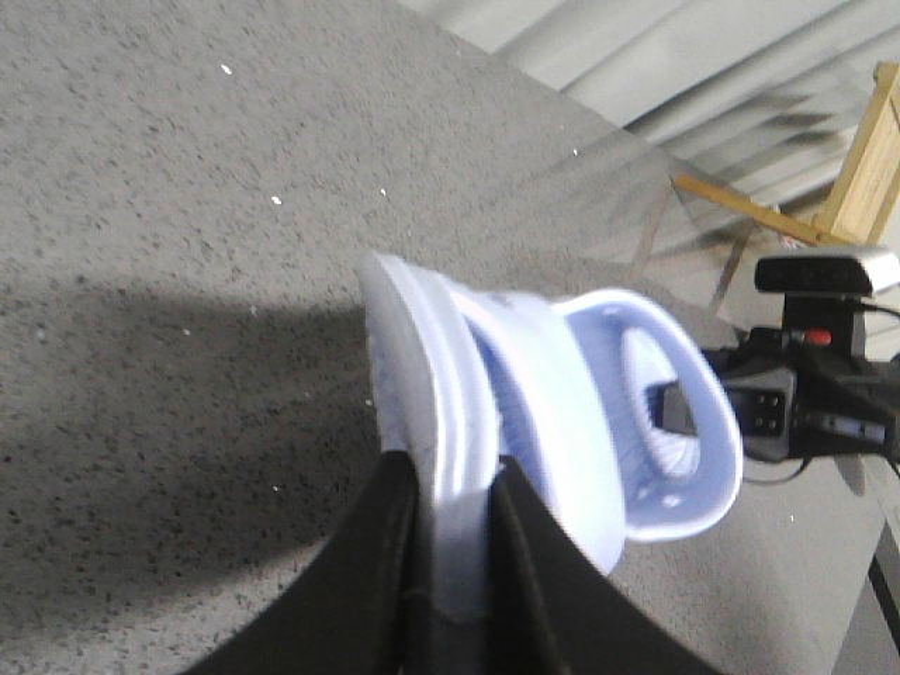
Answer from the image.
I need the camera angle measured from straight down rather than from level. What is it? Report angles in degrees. 56
